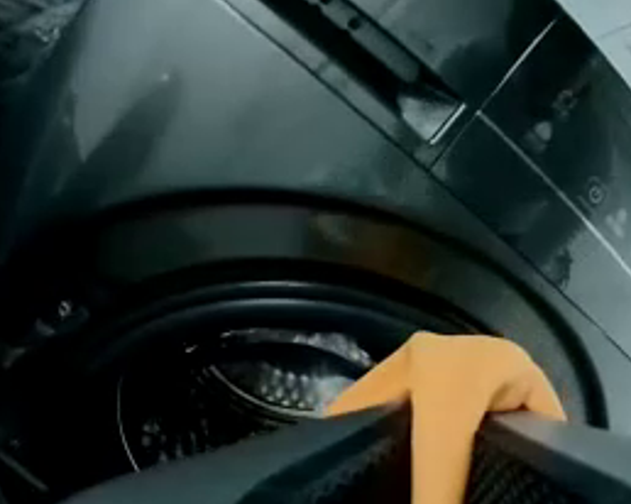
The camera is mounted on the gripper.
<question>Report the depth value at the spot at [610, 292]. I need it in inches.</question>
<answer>7.2 inches</answer>
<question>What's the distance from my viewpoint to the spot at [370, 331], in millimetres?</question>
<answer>208 millimetres</answer>
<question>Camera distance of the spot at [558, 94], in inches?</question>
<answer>6.2 inches</answer>
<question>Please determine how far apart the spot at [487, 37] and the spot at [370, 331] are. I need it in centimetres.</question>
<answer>17.4 centimetres</answer>
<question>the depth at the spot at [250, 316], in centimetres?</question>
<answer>20.8 centimetres</answer>
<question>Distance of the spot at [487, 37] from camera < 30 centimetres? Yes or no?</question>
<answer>Yes</answer>
